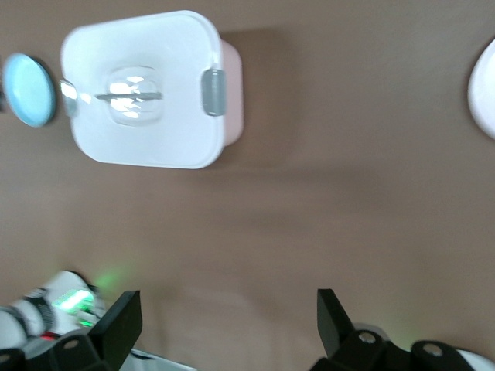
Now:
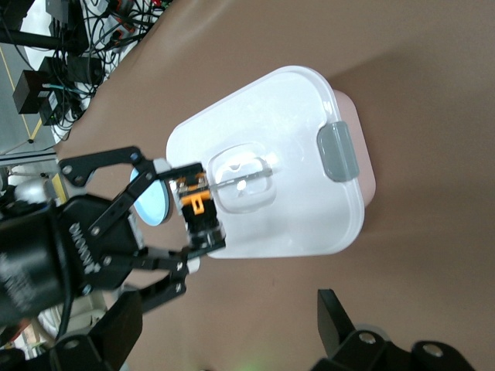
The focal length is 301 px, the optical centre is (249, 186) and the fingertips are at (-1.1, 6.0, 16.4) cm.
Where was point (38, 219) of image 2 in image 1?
out of view
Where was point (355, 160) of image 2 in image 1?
[226, 102]
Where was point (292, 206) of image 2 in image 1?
[172, 128]
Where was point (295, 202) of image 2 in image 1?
[174, 124]
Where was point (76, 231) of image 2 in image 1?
out of view
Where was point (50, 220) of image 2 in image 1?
out of view
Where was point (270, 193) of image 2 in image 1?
[156, 114]
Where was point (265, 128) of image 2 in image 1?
[162, 58]
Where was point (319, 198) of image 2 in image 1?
[192, 124]
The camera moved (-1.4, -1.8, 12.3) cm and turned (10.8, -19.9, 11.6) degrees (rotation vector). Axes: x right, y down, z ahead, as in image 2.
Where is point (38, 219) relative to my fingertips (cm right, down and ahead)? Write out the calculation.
Match in image 1: out of view, so can't triangulate
Depth ≈ 22.0 cm
Right of the camera ≈ -15.7 cm
Down from the camera ≈ 2.5 cm
Offset = (right, down, depth) - fingertips = (-15.7, 2.5, 22.0) - (-1.1, 6.0, 16.4) = (-14.6, -3.5, 5.6) cm
Is that point where the fingertips would close? no
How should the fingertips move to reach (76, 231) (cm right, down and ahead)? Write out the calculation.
Match in image 1: out of view, so can't triangulate
Depth ≈ 22.7 cm
Right of the camera ≈ -13.2 cm
Down from the camera ≈ 3.4 cm
Offset = (right, down, depth) - fingertips = (-13.2, 3.4, 22.7) - (-1.1, 6.0, 16.4) = (-12.1, -2.6, 6.3) cm
Is that point where the fingertips would close? no
